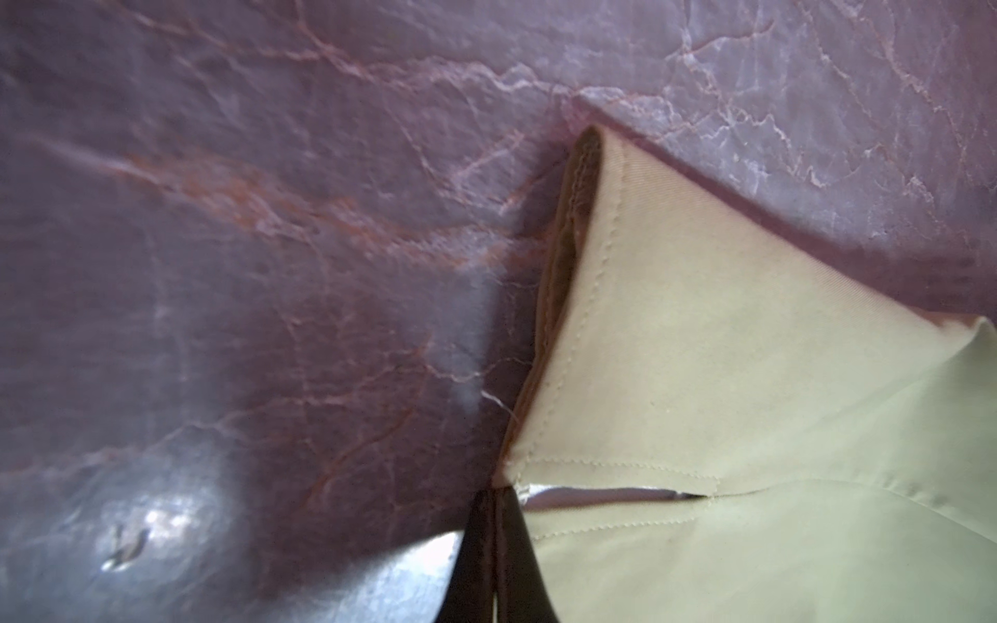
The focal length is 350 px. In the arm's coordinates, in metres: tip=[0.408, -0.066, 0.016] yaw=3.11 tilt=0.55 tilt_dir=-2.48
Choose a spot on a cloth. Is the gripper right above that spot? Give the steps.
Cloth: pixel (732, 377)
Spot straight below the gripper: (489, 497)
Gap right in the image ≈ 0.081 m
Gap up in the image ≈ 0.027 m
Image right, in the arm's axes = (cos(yaw), sin(yaw)) = (cos(3.11), sin(3.11)) = (-1.000, 0.032)
Image up, in the arm's axes = (-sin(yaw), cos(yaw)) = (-0.032, -1.000)
Move = gap right * image right + gap up * image up = 0.081 * (-1.000, 0.032) + 0.027 * (-0.032, -1.000) = (-0.082, -0.024) m
Target = tip + move = (0.408, -0.066) + (-0.082, -0.024) = (0.326, -0.090) m
Length of the move = sqrt((-0.082)^2 + (-0.024)^2) = 0.085 m
Lined up (within 0.02 m)? 0.085 >= 0.02, so no
